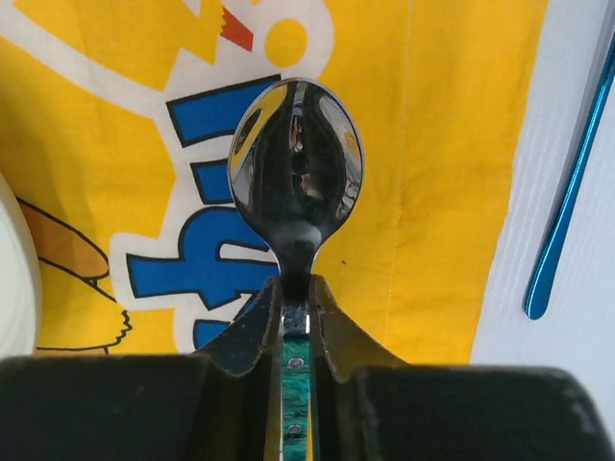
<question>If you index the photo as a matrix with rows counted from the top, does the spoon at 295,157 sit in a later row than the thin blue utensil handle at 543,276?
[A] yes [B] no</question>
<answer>[B]</answer>
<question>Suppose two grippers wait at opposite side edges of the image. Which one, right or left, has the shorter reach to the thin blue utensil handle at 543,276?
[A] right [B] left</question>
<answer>[A]</answer>
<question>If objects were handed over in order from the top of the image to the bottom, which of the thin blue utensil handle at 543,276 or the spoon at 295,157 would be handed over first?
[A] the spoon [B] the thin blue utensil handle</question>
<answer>[A]</answer>
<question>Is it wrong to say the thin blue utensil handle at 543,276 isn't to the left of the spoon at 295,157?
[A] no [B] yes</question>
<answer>[A]</answer>
